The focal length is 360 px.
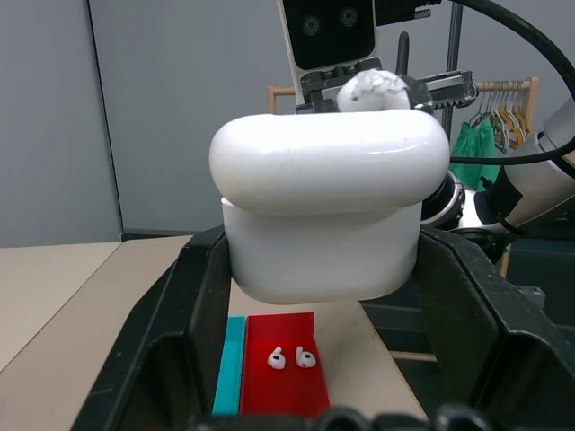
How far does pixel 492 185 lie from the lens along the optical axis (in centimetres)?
32.4

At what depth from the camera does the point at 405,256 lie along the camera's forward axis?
0.09m

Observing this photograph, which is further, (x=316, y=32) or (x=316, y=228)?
(x=316, y=32)

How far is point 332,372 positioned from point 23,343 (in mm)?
352

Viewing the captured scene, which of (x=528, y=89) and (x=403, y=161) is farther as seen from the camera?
(x=528, y=89)

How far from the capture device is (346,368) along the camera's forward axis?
1.058 feet

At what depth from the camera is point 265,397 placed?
0.965 feet

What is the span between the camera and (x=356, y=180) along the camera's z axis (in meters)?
0.07

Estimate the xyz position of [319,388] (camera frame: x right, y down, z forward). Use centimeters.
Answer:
(2.7, 14.7, 30.0)

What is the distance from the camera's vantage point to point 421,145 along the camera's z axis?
2.81 inches

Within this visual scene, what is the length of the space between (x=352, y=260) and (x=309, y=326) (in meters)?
0.30

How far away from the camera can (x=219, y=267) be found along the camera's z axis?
8.6 cm

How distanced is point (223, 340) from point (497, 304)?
0.192 ft

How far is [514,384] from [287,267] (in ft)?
0.17

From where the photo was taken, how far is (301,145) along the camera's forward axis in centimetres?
7.1

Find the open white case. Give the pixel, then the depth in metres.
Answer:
(324, 210), 0.078 metres

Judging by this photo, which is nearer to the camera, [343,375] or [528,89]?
[343,375]

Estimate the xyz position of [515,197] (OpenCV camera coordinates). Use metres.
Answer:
(0.193, -0.016, 0.296)
